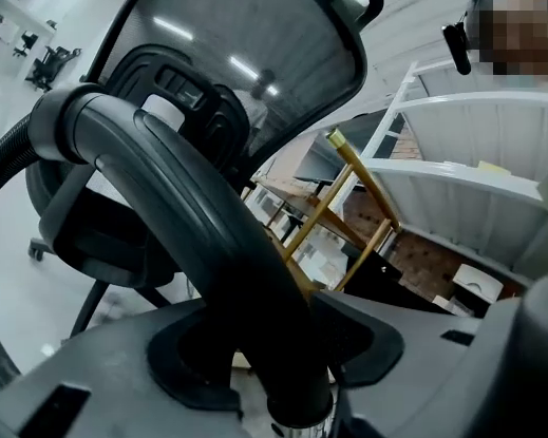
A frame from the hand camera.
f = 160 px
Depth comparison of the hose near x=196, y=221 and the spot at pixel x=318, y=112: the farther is the spot at pixel x=318, y=112.
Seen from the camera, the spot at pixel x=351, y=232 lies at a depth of 0.386 m.
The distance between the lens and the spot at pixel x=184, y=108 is 0.172 m.
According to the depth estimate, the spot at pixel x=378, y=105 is 1.754 m from the camera.
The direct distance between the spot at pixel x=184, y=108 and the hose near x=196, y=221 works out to 0.212 m.
